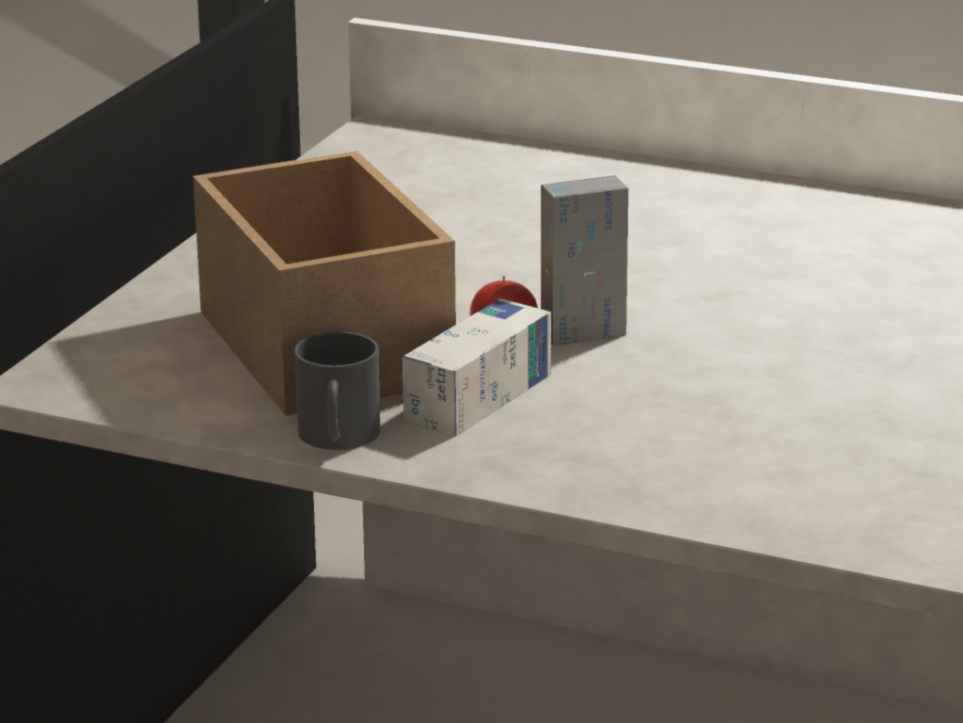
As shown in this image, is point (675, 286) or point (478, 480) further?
point (675, 286)

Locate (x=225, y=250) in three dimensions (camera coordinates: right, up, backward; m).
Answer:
(-0.286, 0.123, -3.067)

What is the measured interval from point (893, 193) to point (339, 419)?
98.9 centimetres

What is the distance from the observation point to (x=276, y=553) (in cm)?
405.2

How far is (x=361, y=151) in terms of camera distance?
368.8cm

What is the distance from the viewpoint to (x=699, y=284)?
327.1 centimetres

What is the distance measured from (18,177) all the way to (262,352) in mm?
429

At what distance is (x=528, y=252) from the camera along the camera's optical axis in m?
3.364

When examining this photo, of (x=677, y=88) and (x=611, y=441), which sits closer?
(x=611, y=441)

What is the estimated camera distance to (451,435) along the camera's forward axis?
2.911m

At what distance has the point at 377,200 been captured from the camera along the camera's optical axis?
3132mm

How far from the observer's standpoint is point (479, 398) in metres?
2.931

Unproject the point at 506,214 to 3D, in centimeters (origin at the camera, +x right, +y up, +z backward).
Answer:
(3.2, 18.7, -347.9)

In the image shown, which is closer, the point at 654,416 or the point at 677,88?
the point at 654,416

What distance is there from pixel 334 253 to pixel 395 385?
292mm

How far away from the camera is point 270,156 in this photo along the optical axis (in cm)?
382.1

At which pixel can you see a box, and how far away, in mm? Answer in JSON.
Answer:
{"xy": [584, 258], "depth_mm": 3083}

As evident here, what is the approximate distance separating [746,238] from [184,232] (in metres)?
0.754
